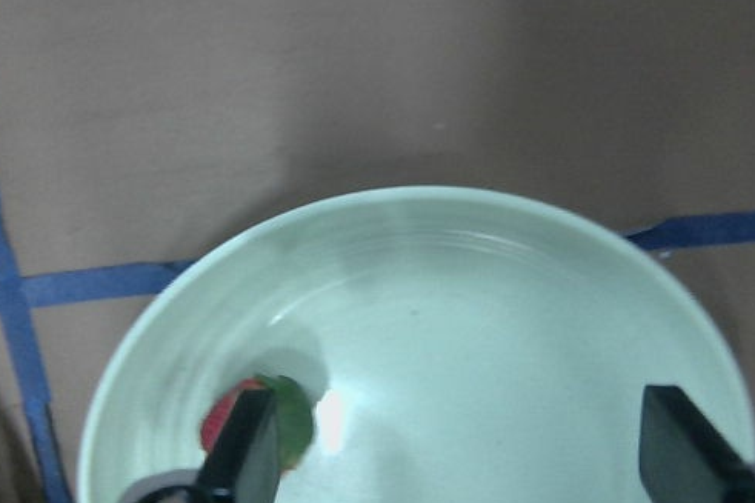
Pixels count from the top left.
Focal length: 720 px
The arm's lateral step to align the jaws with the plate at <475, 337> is 8 mm to the right.
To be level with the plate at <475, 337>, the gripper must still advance 57 mm.
